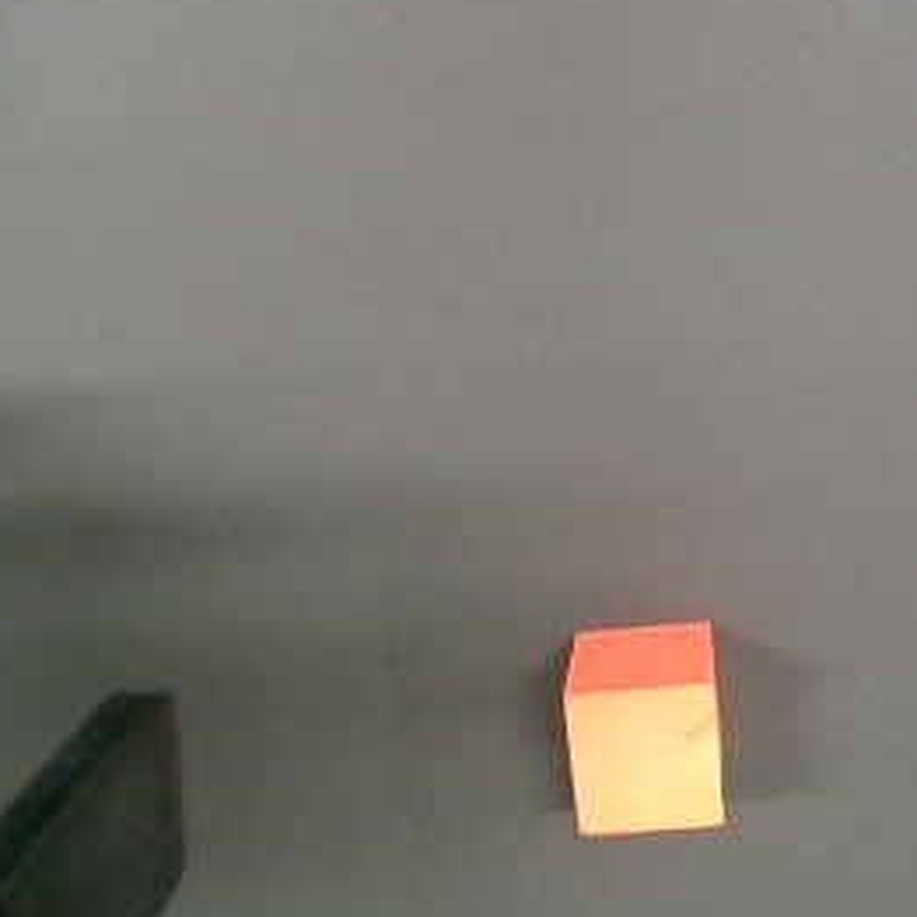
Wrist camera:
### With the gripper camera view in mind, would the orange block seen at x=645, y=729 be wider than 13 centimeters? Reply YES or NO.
NO

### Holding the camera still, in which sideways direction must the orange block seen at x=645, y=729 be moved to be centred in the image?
left

